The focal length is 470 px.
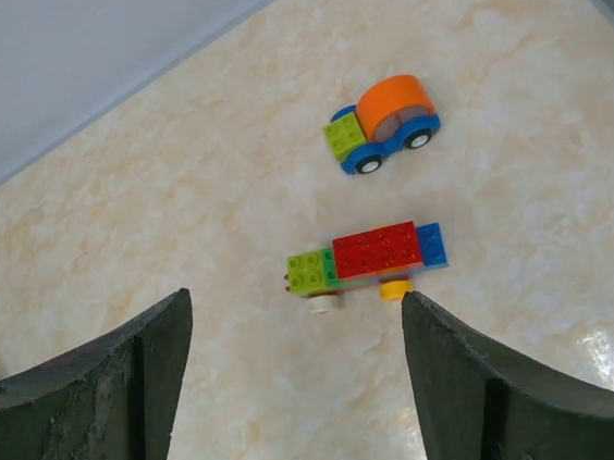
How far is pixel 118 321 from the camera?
510 millimetres

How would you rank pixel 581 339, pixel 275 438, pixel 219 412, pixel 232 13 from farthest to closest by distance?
pixel 232 13, pixel 219 412, pixel 275 438, pixel 581 339

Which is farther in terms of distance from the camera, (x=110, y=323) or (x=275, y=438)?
(x=110, y=323)

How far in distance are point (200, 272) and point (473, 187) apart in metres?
0.276

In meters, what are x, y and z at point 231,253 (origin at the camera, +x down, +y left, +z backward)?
(0.024, 0.077, -0.477)

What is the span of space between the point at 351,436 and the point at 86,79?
0.500 meters

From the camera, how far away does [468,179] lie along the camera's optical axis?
40.4cm

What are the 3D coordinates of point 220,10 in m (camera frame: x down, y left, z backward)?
(-0.256, 0.101, -0.550)

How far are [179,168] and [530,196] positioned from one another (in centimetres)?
36.1

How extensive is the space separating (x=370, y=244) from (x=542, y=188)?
0.153 metres

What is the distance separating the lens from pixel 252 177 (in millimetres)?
490

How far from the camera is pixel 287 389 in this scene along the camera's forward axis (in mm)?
418

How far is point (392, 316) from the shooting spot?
1.310 feet

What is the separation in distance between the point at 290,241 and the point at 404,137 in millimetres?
144

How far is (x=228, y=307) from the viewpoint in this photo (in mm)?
463

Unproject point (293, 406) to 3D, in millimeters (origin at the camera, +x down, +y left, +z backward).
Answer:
(156, 12, -412)

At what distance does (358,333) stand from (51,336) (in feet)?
1.209

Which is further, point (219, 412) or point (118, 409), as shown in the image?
point (219, 412)

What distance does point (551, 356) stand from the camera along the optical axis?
1.139ft

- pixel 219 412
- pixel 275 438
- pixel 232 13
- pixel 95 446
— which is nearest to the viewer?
pixel 95 446

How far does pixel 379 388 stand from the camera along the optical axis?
389 millimetres

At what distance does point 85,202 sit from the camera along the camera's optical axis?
57.5cm

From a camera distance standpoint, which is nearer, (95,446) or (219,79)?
(95,446)
